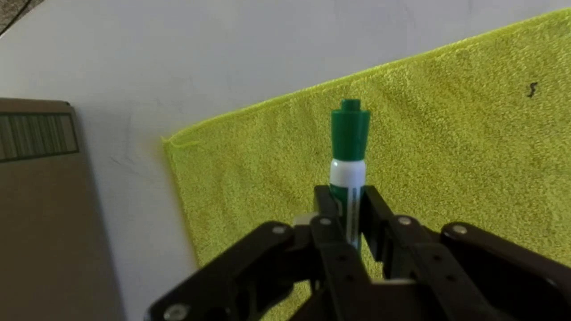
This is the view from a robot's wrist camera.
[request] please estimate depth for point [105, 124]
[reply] Roughly 30.8cm.
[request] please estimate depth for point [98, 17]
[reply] Maybe 29.4cm.
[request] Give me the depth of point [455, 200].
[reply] Roughly 23.8cm.
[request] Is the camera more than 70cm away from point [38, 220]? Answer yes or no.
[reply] No.
